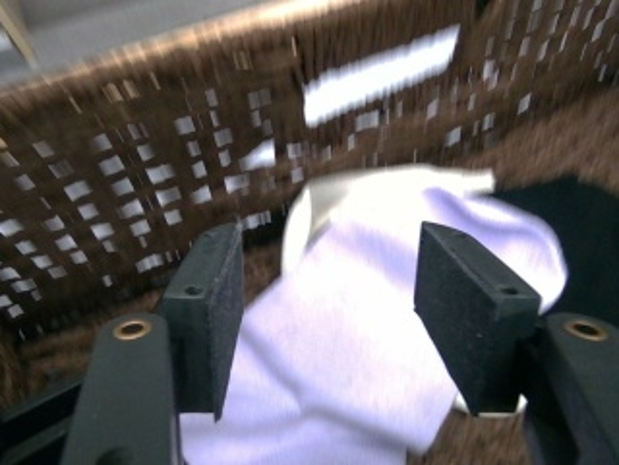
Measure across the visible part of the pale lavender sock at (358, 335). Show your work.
True size ~ 7.7 cm
Edges: (288, 275), (447, 411)
Size in pixels = sqrt((447 - 288)**2 + (411 - 275)**2) = 209 px
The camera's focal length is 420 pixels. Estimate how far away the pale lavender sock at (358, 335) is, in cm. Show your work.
Distance = focal length * true size / size in pixels = 420 * 7.7 / 209 = 15.5 cm
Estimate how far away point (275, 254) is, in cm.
21.0
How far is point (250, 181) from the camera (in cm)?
17.9
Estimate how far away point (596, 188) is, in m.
0.21
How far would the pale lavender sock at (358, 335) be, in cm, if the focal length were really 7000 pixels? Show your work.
Distance = focal length * true size / size in pixels = 7000 * 7.7 / 209 = 257.9 cm
